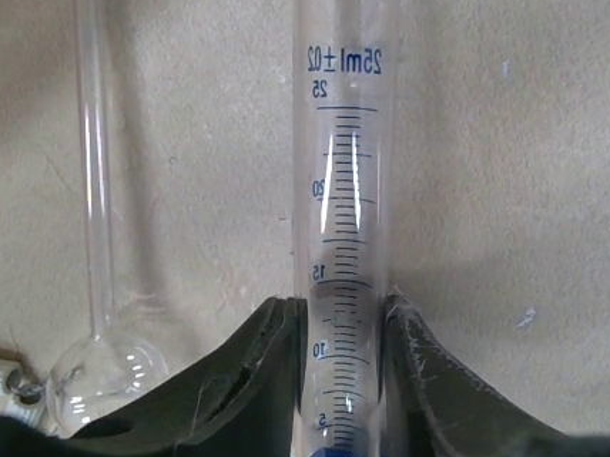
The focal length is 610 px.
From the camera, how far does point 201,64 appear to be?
14.2 centimetres

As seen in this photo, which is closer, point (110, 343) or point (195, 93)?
point (195, 93)

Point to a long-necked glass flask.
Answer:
(103,365)

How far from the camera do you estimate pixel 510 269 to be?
0.14m

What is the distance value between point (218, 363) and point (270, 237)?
0.191ft

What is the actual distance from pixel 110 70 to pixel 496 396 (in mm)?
116

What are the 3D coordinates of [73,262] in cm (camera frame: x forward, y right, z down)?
(18.1, -6.5, 0.9)

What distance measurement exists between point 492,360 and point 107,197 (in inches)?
4.24

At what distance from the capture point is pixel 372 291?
14.0 centimetres

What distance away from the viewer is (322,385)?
0.461 feet

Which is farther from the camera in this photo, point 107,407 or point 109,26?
point 107,407

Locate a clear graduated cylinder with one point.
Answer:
[342, 144]

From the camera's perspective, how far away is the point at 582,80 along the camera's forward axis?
4.51 inches

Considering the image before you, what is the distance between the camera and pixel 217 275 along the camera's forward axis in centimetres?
16.6

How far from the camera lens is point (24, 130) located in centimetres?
16.7

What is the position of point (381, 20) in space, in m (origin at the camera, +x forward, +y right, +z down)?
(0.123, 0.016, -0.043)

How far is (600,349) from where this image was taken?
137mm

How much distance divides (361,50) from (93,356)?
0.13 metres
